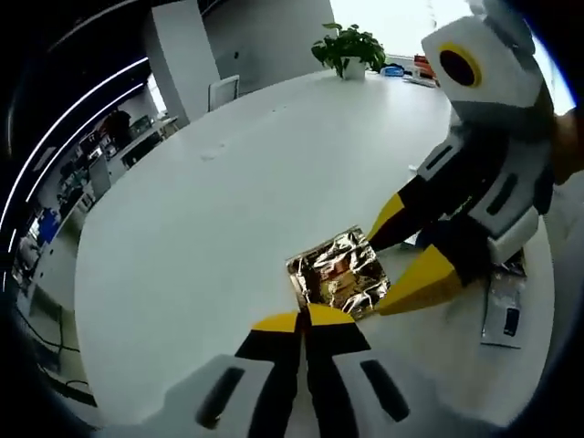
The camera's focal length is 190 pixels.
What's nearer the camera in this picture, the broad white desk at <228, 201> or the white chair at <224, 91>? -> broad white desk
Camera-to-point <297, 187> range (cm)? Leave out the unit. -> 21.3
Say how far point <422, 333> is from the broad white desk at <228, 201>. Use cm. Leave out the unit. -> 23.3
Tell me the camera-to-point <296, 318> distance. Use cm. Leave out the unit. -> 8.8
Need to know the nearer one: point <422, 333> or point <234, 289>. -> point <422, 333>
